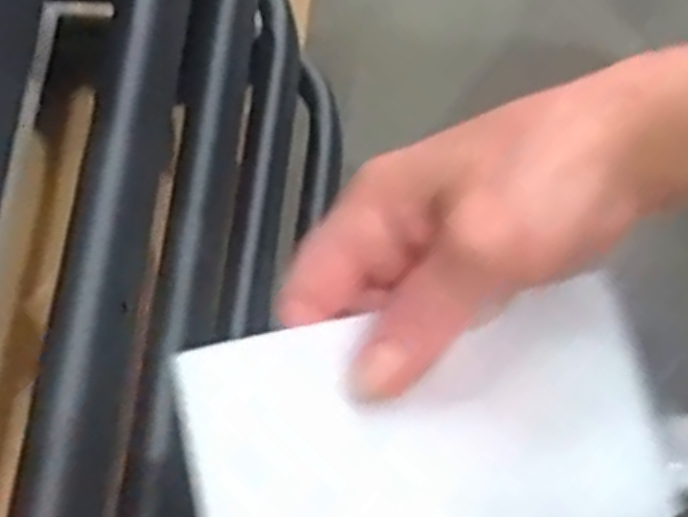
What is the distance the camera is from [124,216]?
347 mm

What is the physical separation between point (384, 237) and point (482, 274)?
1.29 inches

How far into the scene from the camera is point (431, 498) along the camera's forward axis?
28.2 centimetres

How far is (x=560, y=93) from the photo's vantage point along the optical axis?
280 mm

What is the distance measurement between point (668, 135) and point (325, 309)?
0.111 metres

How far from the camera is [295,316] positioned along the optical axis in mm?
290

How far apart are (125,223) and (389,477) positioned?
0.131 metres

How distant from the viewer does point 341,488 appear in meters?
0.277

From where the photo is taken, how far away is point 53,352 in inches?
12.74

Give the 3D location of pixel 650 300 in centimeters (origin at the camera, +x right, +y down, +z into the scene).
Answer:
(21.4, 2.9, 67.7)

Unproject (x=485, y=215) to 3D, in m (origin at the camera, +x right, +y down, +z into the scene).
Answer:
(0.038, -0.012, 0.262)

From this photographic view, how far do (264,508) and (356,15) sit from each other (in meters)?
0.606

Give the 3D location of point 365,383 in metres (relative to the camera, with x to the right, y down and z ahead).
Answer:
(0.007, 0.034, 0.283)

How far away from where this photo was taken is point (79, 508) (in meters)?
0.310

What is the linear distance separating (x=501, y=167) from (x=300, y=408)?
0.284 ft

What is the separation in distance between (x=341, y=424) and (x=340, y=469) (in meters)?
0.012

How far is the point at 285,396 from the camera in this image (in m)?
0.280

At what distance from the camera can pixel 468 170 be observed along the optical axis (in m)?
0.270
